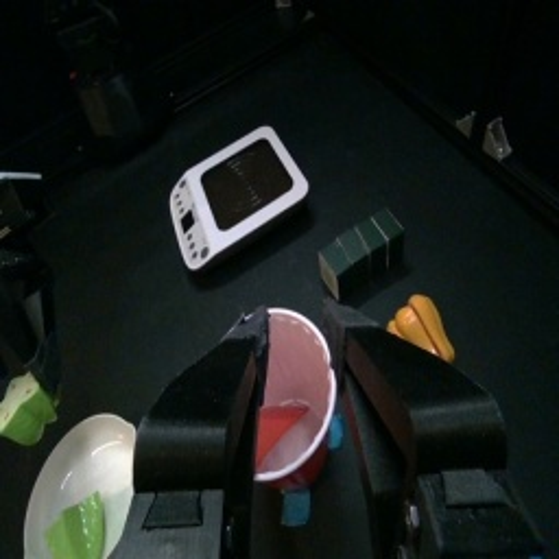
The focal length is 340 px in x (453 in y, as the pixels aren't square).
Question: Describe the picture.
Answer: A black gripper is around a red cup with a white rim on a dark surface, with a white appliance, a green block, a white dish and toy-like food items nearby.

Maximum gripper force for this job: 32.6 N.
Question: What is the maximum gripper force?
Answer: The maximum gripper force is 32.6 N.

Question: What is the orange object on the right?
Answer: A toy bell pepper, by the look of it.

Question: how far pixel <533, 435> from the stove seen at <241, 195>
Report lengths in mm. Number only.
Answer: 402

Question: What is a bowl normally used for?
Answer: A bowl is normally used for holding food.

